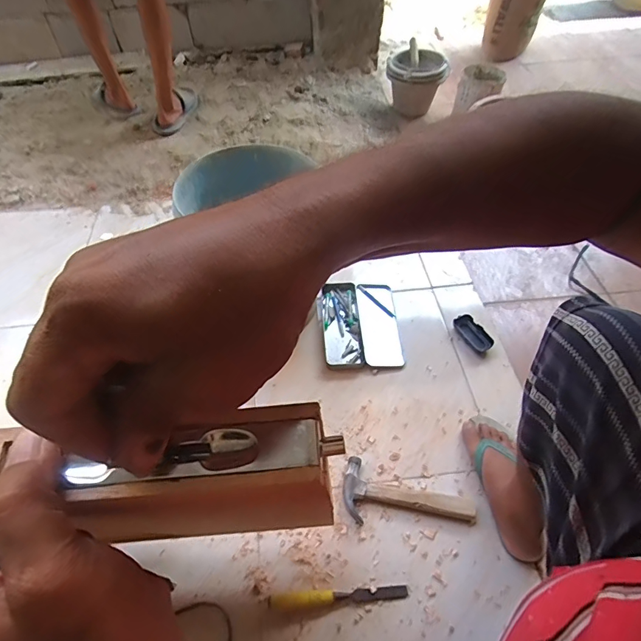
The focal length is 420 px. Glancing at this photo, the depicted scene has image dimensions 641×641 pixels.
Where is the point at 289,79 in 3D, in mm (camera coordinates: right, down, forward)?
(-146, -1148, 1984)

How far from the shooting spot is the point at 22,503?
16.6cm

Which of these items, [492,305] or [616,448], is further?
[492,305]

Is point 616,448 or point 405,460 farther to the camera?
point 405,460

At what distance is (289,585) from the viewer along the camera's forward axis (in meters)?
0.731

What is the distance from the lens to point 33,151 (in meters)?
1.571

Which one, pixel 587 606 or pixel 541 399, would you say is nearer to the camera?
pixel 587 606

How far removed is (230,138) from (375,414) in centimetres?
123.4

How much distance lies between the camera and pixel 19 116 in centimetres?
168.9

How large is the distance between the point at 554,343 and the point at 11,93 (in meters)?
2.309

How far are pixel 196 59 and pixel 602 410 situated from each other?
7.767ft

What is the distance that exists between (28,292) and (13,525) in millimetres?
1223

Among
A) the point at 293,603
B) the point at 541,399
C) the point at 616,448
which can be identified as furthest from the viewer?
the point at 293,603

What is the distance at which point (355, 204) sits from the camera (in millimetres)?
164

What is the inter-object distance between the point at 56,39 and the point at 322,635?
102.16 inches

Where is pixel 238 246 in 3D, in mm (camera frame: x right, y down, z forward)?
(-29, -26, 146)

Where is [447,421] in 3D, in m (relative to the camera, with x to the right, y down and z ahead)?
(0.278, 0.221, 0.915)

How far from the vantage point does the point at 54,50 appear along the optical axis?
2.017 metres

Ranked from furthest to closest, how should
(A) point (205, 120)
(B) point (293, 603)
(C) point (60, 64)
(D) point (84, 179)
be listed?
1. (C) point (60, 64)
2. (A) point (205, 120)
3. (D) point (84, 179)
4. (B) point (293, 603)

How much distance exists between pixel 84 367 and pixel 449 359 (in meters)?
0.951

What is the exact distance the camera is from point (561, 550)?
46.9cm

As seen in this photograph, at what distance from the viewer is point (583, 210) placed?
24.2cm

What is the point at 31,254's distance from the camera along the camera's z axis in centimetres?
126.8
